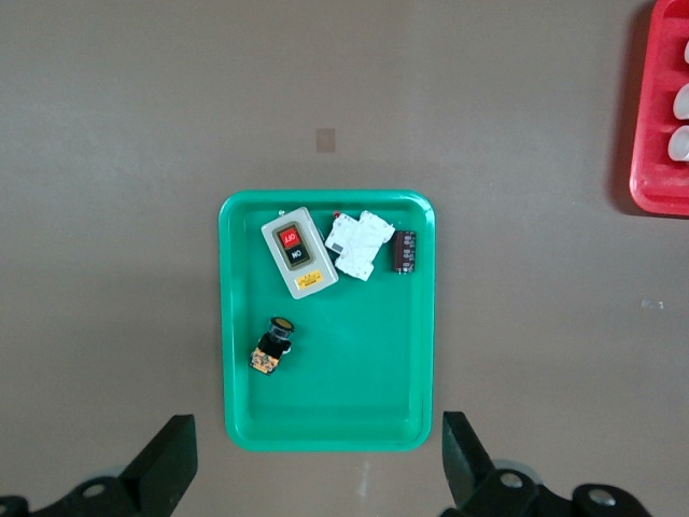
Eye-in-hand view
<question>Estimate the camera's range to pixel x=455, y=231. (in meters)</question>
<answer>I'd say 0.536 meters.</answer>
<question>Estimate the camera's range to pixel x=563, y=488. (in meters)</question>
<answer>I'd say 0.571 meters.</answer>
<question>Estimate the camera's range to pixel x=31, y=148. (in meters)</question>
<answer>I'd say 0.525 meters.</answer>
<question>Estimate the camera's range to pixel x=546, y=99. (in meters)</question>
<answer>I'd say 0.519 meters.</answer>
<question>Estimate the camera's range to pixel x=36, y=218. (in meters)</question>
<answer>I'd say 0.534 meters.</answer>
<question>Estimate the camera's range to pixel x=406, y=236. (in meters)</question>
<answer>I'd say 0.505 meters.</answer>
